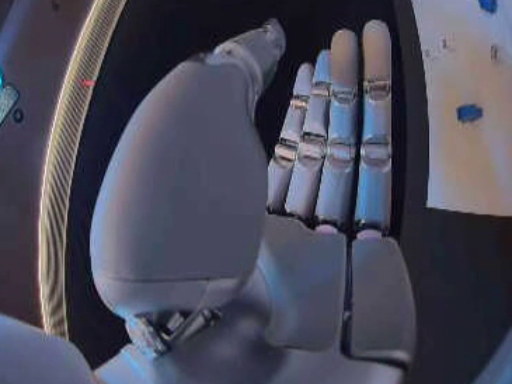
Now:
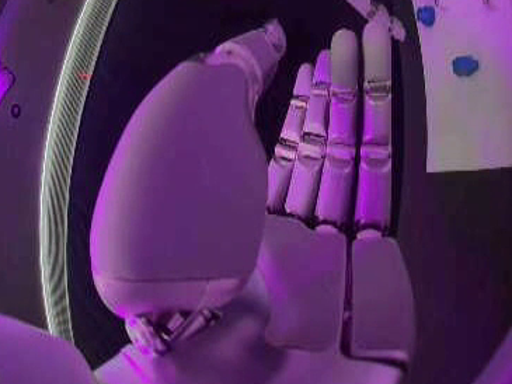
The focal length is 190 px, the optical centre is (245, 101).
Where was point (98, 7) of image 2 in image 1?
[103, 16]
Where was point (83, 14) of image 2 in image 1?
[88, 22]
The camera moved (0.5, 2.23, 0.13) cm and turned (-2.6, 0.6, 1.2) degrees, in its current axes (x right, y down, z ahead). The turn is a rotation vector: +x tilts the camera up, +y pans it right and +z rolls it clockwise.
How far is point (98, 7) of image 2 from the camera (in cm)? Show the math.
Same point in image 1: (103, 16)
Lens distortion: too large to triangulate
Depth by eye ≈ 112.9 cm
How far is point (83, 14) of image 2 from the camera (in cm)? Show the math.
Same point in image 1: (88, 22)
Lens distortion: too large to triangulate
Depth by eye ≈ 103.5 cm
